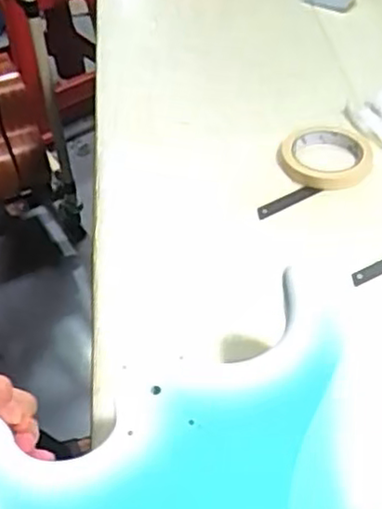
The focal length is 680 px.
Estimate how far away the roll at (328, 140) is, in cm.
75.2
